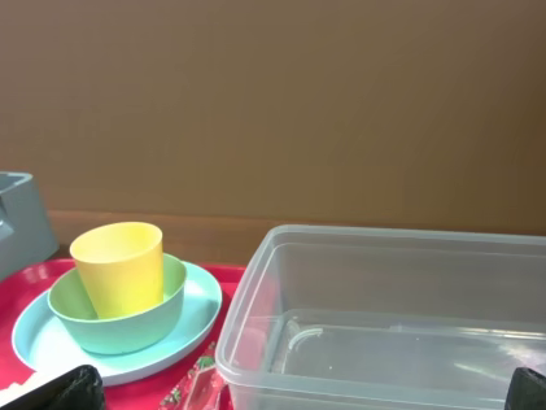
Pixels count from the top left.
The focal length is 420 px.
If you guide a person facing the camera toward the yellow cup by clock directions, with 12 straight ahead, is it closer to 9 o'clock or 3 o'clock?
3 o'clock
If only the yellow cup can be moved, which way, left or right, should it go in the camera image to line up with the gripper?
right
